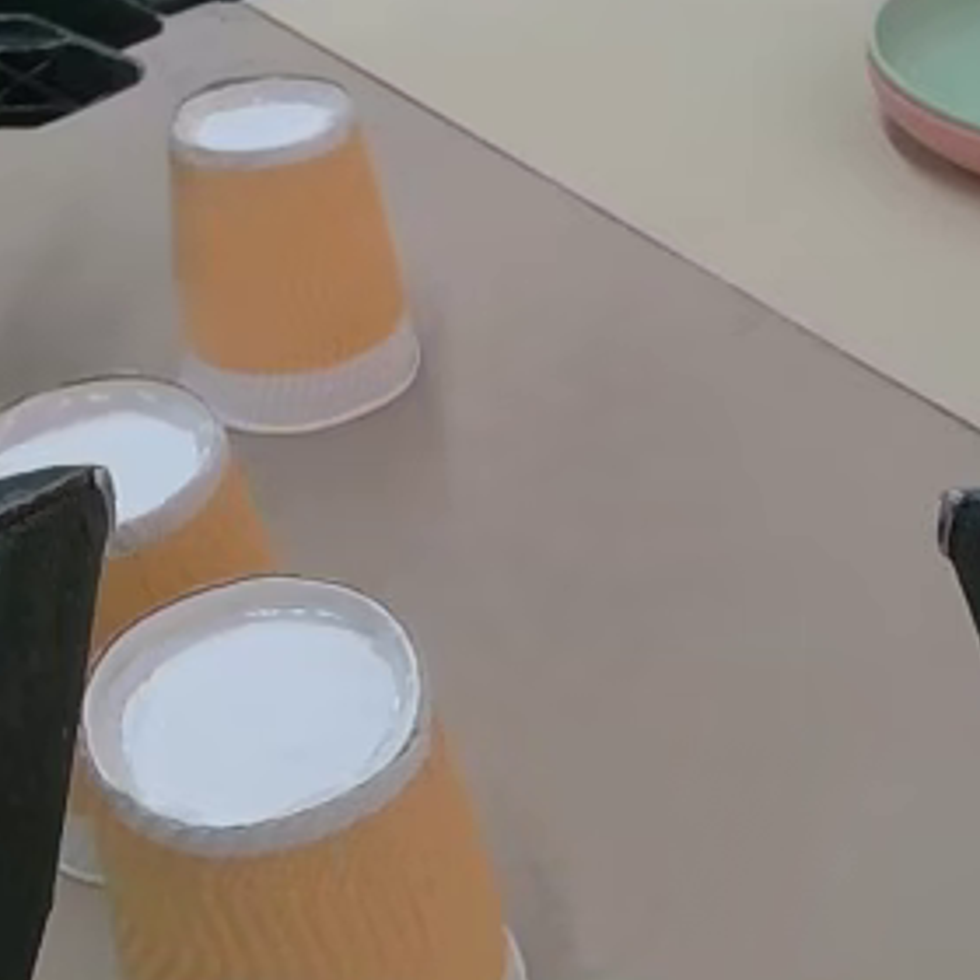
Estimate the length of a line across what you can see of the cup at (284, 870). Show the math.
Actual size ≈ 5.6 cm
Edge pixels: (117, 925), (469, 810)
Size in pixels = √((469 - 117)² + (925 - 810)²) = 370 px
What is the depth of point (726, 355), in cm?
43.0
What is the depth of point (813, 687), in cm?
31.5
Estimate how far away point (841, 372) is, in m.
0.417
